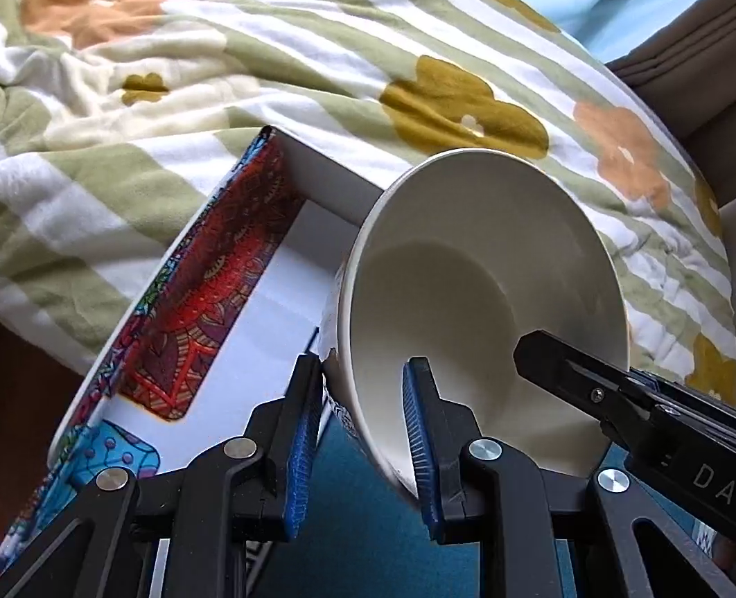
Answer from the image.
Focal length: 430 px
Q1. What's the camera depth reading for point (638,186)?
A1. roughly 0.720 m

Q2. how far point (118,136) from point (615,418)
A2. roughly 0.495 m

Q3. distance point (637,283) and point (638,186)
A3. roughly 0.223 m

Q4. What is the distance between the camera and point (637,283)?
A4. roughly 0.647 m

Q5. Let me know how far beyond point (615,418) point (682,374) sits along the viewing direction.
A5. roughly 0.496 m

